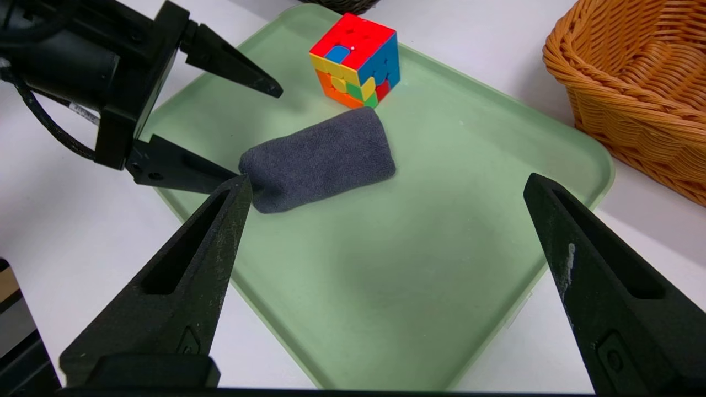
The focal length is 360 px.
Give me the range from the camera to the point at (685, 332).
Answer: 0.06 meters
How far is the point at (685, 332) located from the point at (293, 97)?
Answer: 0.35 meters
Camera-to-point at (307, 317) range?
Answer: 0.26 meters
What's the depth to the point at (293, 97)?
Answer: 0.37 meters
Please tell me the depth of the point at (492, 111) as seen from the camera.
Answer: 0.31 meters
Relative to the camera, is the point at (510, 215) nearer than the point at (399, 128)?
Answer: yes
